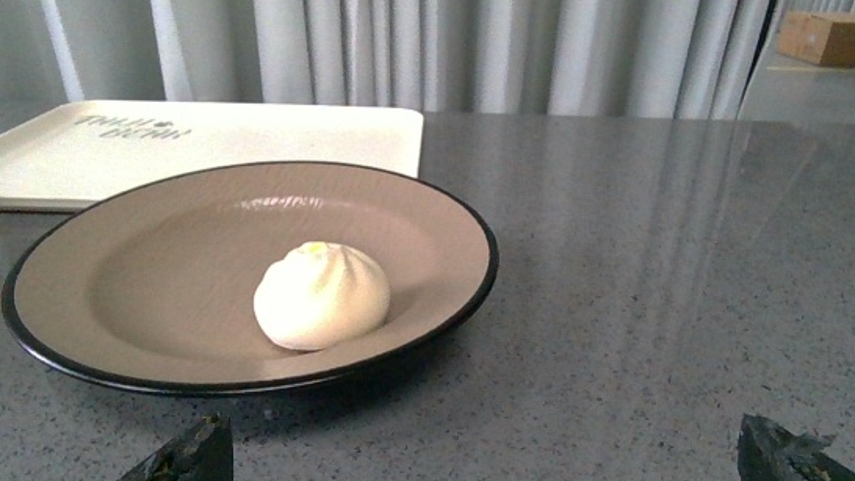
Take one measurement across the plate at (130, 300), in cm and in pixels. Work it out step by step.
Physical size ≈ 21.1 cm
Edges: (4, 311), (495, 245)
Size in the image = sqrt((495 - 4)^2 + (311 - 245)^2) = 495 px
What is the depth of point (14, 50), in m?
0.739
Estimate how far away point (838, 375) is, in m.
0.301
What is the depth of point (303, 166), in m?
0.387
